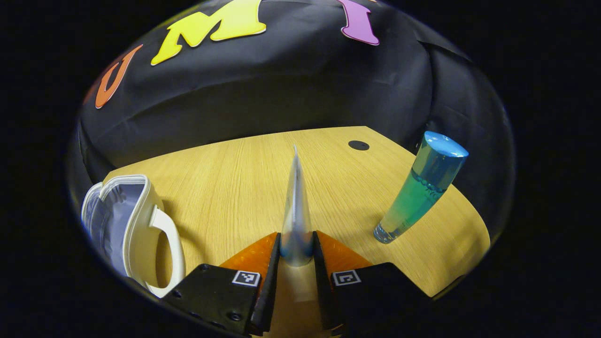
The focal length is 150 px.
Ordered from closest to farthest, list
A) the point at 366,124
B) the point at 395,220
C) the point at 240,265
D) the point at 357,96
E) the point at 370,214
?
1. the point at 240,265
2. the point at 395,220
3. the point at 370,214
4. the point at 357,96
5. the point at 366,124

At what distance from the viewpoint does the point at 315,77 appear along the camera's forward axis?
1.047ft

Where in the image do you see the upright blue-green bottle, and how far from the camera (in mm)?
(418, 192), 85 mm

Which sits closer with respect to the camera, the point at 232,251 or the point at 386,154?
the point at 232,251

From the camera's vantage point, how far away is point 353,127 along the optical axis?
43.8cm

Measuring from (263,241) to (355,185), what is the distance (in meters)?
0.165

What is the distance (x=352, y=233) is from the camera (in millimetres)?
153

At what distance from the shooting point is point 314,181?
23.1cm

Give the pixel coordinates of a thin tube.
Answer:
[296,206]

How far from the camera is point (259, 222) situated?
167 millimetres

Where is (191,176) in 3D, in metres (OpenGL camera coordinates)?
(-0.218, -0.014, -0.244)

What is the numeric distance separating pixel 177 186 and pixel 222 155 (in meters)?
0.134

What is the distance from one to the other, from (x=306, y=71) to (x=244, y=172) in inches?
12.59

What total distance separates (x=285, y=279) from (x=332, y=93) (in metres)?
0.459

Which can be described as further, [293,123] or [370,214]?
[293,123]

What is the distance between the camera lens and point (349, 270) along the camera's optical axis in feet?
0.215

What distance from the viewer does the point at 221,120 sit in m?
0.336

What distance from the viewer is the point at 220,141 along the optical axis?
0.376 m

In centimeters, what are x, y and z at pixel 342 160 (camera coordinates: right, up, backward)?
(8.5, 2.3, -28.3)
